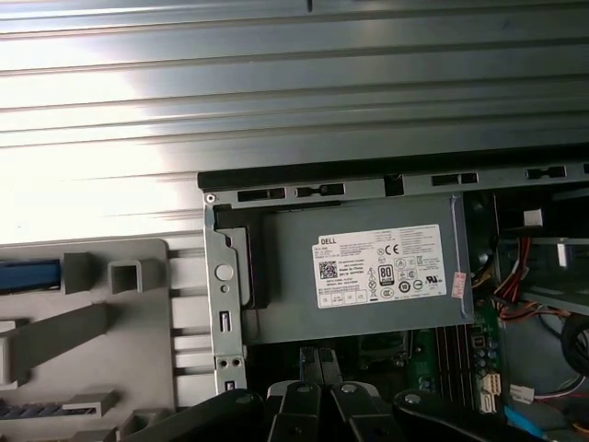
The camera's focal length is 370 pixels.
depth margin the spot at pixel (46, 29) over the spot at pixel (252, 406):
27.9 cm
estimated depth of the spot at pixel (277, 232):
21.5 cm
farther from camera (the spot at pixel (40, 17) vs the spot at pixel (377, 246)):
the spot at pixel (40, 17)
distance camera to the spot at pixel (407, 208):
21.8 cm
